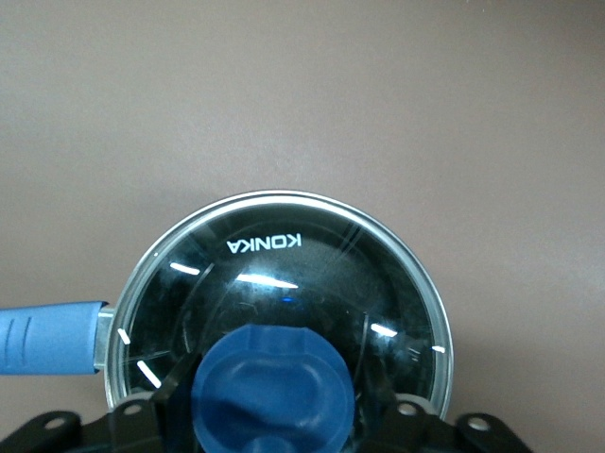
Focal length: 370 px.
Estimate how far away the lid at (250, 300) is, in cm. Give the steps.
Actual size ≈ 16.1 cm
Endpoints: (121, 296), (442, 306)
Apparent size = √((442 − 121)² + (306 − 296)²) = 321 px
Depth = focal length × actual size ÷ apparent size = 370 × 16.1 ÷ 321 = 18.6 cm
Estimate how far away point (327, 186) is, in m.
0.27
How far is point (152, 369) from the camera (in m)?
0.19
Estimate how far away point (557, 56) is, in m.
0.28
